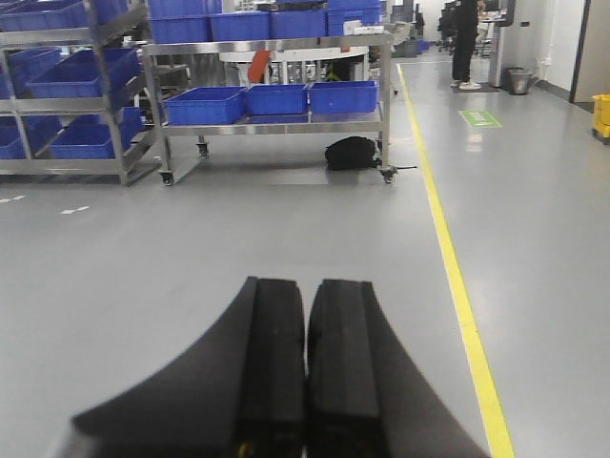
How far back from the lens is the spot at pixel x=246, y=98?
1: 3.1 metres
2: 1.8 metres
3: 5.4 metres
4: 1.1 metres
1
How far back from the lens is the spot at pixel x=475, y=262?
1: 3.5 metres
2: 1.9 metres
2
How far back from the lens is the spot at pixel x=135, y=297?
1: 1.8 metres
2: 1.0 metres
1
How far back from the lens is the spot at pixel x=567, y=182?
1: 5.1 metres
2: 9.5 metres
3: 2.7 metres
3
